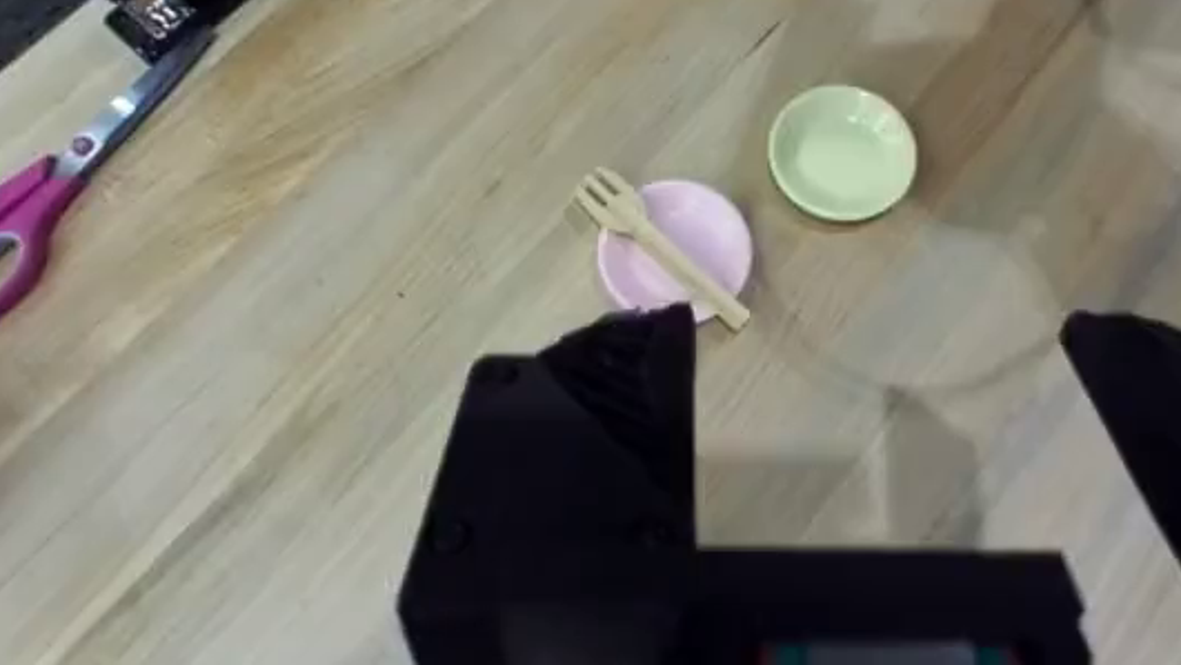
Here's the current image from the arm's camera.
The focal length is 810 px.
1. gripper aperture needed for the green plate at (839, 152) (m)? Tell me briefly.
0.079 meters wide.
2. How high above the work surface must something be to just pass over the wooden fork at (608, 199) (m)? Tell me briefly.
Its top is 0.017 meters up.
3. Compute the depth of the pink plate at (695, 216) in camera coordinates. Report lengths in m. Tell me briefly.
The depth is 0.426 meters.
